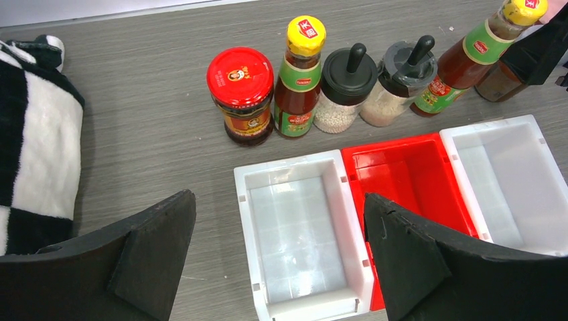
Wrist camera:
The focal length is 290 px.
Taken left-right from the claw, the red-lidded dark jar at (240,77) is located 40 millimeters left.
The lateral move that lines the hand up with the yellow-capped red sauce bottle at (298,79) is 16 millimeters right.
